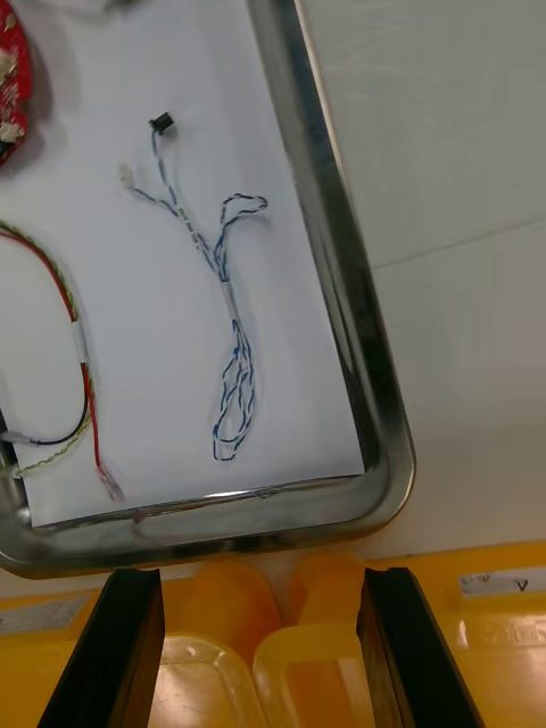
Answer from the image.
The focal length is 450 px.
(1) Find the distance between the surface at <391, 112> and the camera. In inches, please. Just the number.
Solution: 8.0
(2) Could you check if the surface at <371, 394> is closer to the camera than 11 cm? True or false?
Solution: False
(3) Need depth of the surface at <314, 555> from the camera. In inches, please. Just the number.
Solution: 9.9
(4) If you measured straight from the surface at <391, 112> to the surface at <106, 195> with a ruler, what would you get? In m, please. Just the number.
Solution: 0.148
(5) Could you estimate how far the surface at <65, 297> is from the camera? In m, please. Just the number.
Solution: 0.251
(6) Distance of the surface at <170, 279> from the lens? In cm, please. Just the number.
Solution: 23.8
